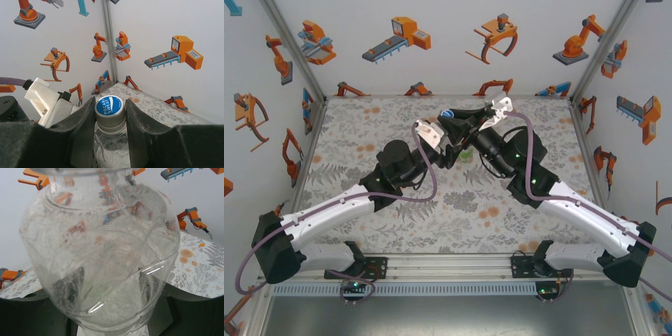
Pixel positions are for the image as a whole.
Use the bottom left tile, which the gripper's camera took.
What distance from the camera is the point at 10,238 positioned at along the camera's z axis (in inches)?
20.27

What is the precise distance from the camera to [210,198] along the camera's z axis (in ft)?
1.83

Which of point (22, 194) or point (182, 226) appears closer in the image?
point (22, 194)

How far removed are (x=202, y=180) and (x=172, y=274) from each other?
1.301ft

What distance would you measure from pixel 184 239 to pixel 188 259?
0.388ft

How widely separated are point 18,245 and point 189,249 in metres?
0.70

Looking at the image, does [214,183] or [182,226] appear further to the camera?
[182,226]

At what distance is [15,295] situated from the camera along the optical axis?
0.51m

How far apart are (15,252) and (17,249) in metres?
0.02

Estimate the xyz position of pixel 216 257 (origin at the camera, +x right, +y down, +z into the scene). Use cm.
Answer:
(41.0, 1.9, 52.6)

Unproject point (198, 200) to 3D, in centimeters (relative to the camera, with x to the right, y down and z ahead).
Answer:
(38.2, -22.6, 59.0)

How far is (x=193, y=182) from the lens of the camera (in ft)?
1.86

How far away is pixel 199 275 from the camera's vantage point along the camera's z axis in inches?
18.88

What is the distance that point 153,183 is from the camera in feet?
2.25

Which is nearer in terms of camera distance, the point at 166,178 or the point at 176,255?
the point at 176,255

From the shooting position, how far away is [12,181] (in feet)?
1.47

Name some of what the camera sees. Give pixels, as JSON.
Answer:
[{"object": "clear bottle", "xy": [101, 255]}]

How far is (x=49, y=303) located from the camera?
0.07m
